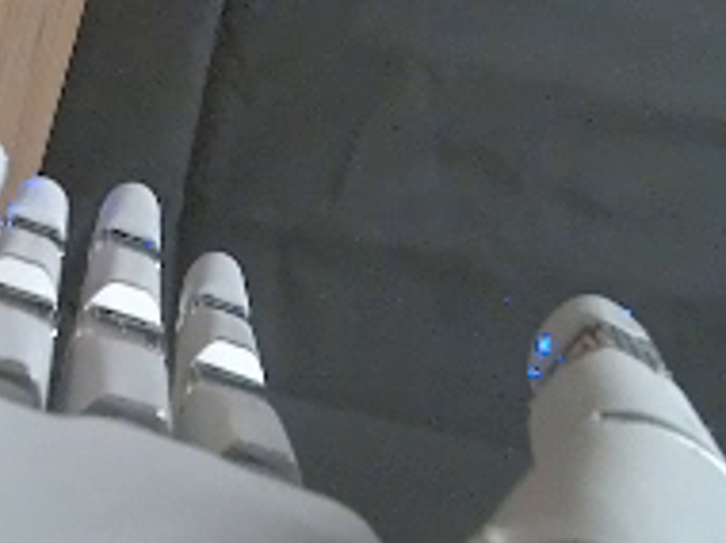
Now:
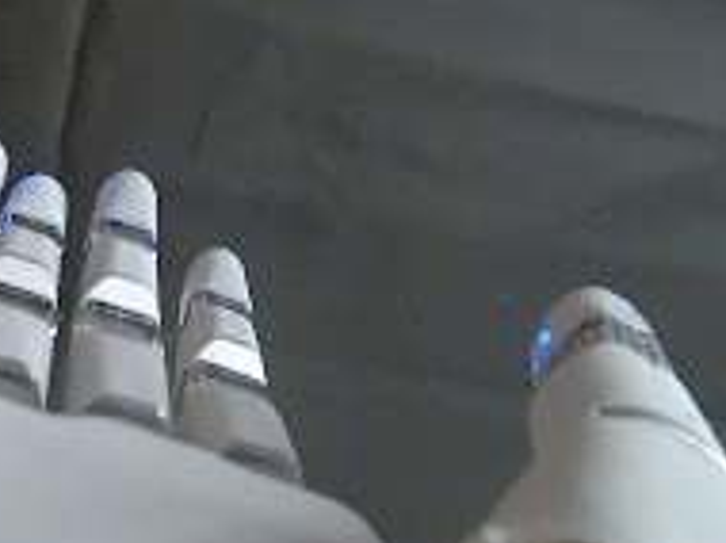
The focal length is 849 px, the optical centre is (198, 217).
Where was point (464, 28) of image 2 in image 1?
[644, 55]
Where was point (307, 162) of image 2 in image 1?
[463, 206]
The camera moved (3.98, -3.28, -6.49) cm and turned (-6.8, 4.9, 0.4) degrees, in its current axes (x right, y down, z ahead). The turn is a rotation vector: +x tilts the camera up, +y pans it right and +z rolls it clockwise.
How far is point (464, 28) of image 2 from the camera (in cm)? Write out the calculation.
Same point in image 1: (644, 55)
Lens distortion: small, but non-square pixels can throw off triangulation
Depth by eye: about 57.8 cm
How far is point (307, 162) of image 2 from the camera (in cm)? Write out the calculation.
Same point in image 1: (463, 206)
Lens distortion: small
Without the rotation = (463, 206) rotated by (6.8, -4.9, -0.4) degrees = (387, 104)
Shift in x = 387 - 307 = 80 px
Pixels from centre = 387 - 198 = 189 px
Depth = (focal length * move right - pixels from centre * move ahead) / shift = (849 * 3.98 - 189 * (-6.49)) / 80 = (3379.02 - (-1226.61)) / 80 = 4605.63 / 80 = 57.6 cm
